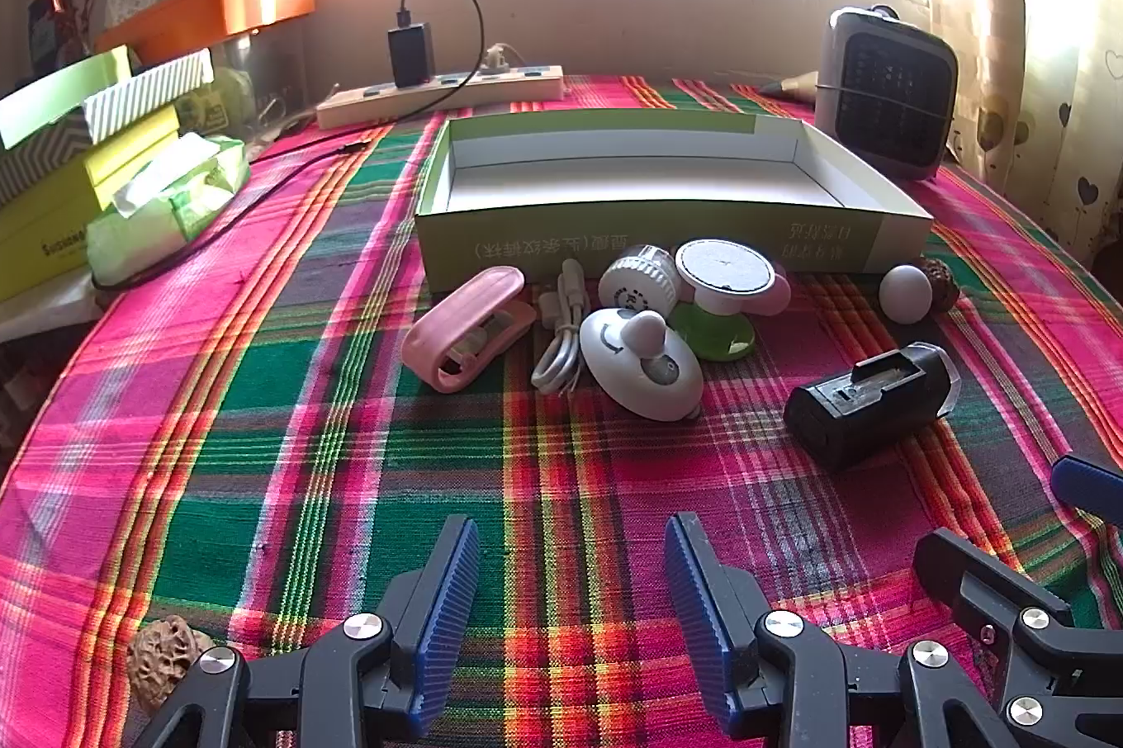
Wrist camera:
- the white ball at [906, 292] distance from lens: 17.9 centimetres.
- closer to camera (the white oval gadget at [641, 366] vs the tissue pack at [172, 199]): The white oval gadget.
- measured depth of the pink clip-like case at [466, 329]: 15.3 centimetres.
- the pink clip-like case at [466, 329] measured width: 2.6 centimetres.
